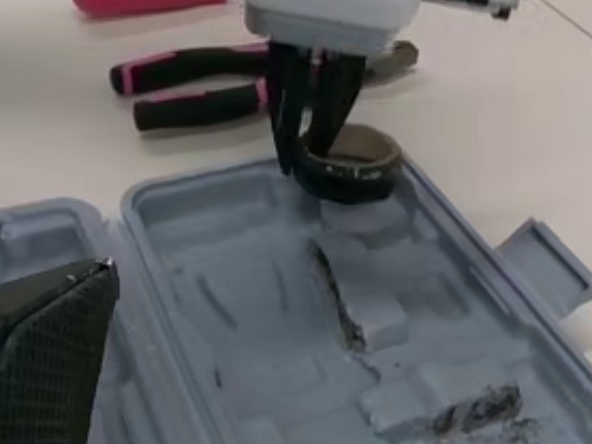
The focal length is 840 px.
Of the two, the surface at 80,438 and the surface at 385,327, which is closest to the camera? the surface at 80,438
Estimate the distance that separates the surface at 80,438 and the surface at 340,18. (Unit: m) 0.129m
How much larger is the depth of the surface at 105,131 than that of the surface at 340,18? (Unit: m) 0.187m
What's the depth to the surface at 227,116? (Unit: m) 0.374m
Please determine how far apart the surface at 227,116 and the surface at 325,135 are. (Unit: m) 0.101m
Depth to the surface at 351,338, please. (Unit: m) 0.280m
